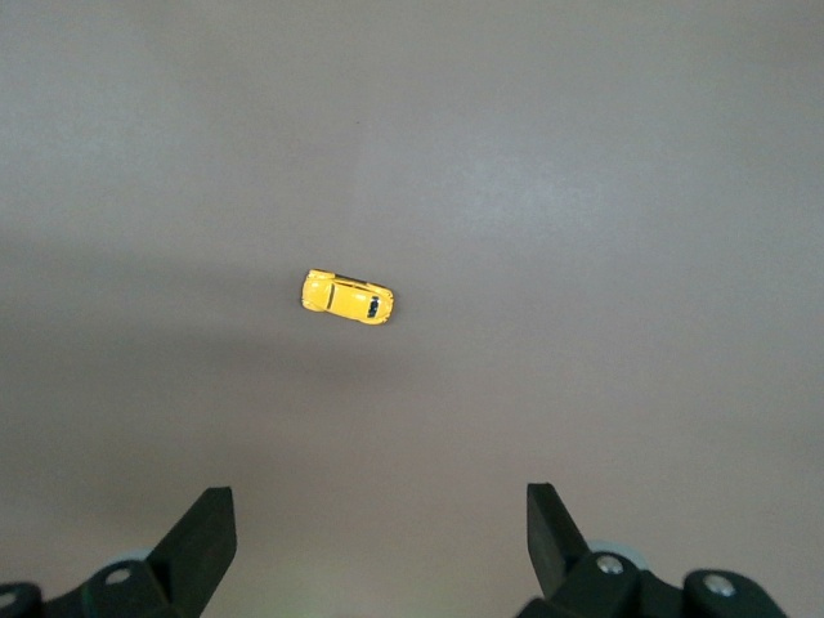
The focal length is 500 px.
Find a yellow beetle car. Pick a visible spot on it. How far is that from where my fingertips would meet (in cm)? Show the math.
Where the fingertips would meet: at (382, 492), depth ≈ 16.4 cm
Yellow beetle car: at (353, 299), depth ≈ 55.6 cm
Forward = object depth - fingertip depth = 55.6 - 16.4 = 39.2 cm
Right of the fingertips ≈ -5.8 cm
Down from the fingertips ≈ -7.3 cm
Straight-line distance = sqrt(forward^2 + right^2 + down^2) = sqrt(39.2^2 + (-5.8)^2 + (-7.3)^2) = 40.3 cm
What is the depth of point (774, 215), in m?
0.566
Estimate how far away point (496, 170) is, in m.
0.567
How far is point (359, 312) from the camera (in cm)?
56.0
